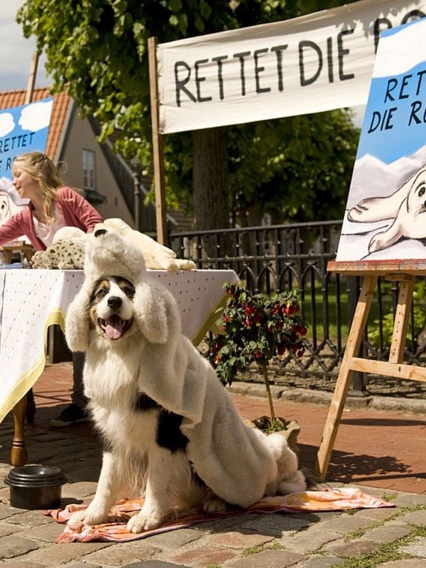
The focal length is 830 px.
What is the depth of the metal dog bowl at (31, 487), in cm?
410.5
